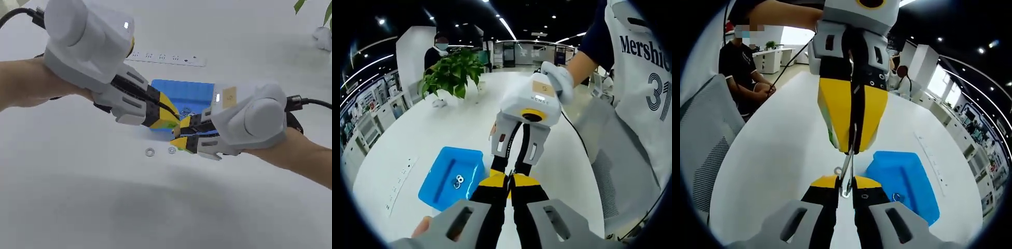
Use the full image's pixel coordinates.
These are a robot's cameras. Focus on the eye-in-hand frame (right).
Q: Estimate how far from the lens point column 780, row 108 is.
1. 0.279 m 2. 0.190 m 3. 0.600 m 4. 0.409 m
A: 1
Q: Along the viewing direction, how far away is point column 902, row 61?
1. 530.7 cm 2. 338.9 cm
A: 2
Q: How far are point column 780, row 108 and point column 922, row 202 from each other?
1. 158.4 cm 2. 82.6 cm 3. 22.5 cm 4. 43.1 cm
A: 4
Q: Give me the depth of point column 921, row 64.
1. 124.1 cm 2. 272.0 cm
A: 2
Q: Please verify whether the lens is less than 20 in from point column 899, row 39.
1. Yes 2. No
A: 2
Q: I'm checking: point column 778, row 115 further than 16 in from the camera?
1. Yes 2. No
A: 2
